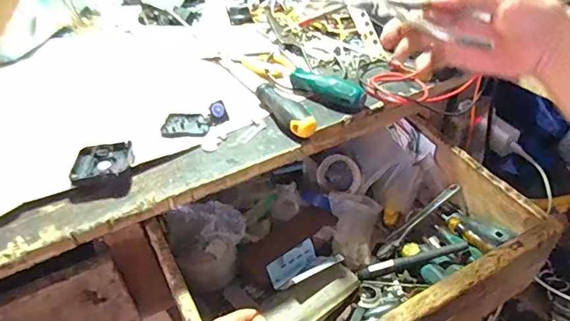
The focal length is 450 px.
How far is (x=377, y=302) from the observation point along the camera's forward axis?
1.723 ft

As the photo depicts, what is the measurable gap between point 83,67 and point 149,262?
29.2 cm

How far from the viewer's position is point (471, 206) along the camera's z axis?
0.58 metres

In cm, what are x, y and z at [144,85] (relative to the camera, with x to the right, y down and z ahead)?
(-17.9, -9.6, 57.0)

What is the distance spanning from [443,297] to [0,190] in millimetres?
440

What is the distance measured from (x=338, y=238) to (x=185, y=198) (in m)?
0.23

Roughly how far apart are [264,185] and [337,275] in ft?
0.52

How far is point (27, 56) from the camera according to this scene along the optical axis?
65.2cm

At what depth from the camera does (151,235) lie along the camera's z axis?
0.50m

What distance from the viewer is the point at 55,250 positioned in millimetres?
394

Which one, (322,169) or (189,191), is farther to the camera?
(322,169)

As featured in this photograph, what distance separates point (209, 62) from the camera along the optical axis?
59.9cm

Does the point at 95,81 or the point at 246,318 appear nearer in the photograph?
the point at 246,318

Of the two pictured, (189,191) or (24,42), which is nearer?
(189,191)

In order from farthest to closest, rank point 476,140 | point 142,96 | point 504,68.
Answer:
point 476,140 > point 142,96 > point 504,68

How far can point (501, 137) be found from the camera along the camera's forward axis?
2.174 ft

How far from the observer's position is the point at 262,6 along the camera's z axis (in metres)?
0.69

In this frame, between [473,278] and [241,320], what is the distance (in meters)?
0.23

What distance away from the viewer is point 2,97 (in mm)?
567

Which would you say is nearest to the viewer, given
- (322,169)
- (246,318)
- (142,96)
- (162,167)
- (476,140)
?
(246,318)

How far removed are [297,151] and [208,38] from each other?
10.34 inches

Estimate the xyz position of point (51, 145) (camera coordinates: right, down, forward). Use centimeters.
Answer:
(-25.3, -1.7, 48.4)

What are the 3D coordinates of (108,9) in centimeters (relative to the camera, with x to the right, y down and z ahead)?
(-28.4, -24.3, 71.9)
